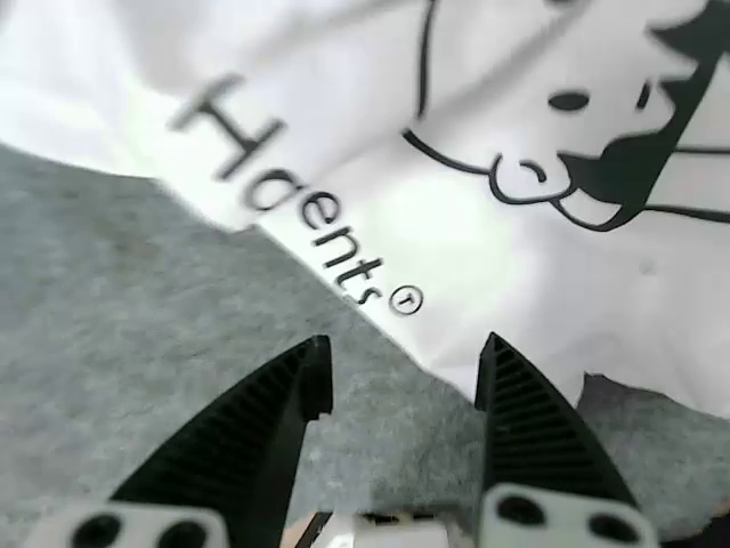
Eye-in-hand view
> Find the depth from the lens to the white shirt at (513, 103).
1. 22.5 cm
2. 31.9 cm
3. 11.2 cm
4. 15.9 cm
4
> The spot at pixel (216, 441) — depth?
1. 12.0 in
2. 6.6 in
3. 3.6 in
3
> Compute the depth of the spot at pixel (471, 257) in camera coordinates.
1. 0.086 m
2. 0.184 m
2
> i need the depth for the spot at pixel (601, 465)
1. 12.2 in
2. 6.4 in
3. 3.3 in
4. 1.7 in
3
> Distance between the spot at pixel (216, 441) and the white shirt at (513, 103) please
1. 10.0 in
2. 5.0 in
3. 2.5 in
2
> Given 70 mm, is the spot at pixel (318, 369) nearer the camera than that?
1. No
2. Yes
1
